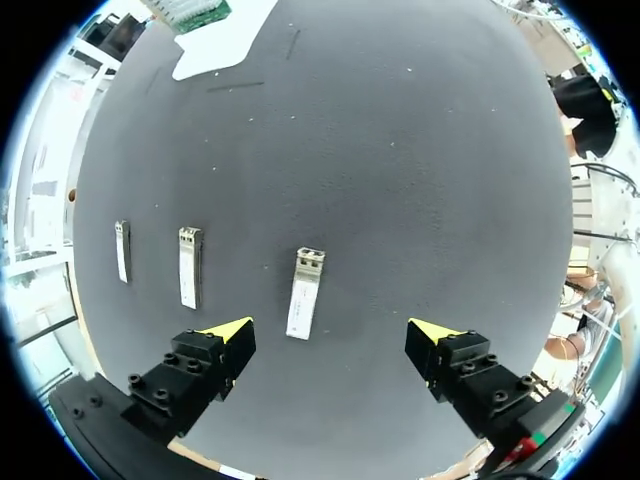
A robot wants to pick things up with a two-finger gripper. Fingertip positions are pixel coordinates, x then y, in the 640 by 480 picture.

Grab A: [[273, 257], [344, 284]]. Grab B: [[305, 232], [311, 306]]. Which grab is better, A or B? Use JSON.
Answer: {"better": "A", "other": "finger_hits_object"}

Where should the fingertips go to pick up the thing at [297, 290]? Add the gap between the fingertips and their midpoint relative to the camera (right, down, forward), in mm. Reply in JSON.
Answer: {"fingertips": [[275, 289], [334, 302]], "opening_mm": 36, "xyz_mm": [-15, 31, 124]}

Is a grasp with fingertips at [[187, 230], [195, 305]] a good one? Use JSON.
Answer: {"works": false, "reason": "slips"}

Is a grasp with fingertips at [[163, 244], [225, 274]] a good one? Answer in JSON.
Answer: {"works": true}

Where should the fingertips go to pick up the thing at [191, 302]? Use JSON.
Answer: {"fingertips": [[166, 257], [220, 282]]}

